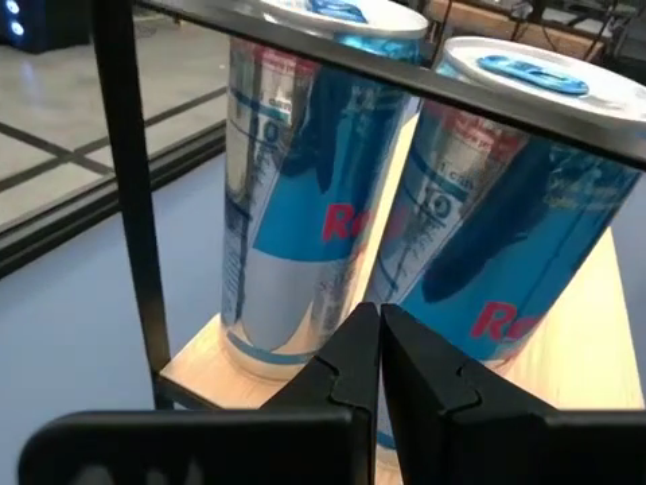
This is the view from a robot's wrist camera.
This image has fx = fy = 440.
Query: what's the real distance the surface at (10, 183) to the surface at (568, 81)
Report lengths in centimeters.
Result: Estimated: 198.6 cm.
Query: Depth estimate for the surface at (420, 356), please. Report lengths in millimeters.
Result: Its depth is about 75 mm.
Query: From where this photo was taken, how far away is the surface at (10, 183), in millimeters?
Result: It's roughly 1654 mm from the lens.
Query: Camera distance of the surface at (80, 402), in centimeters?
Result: It's roughly 19.5 cm from the lens.
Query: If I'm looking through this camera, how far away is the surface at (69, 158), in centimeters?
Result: 185.8 cm, roughly.
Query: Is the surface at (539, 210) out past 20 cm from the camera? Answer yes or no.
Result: No
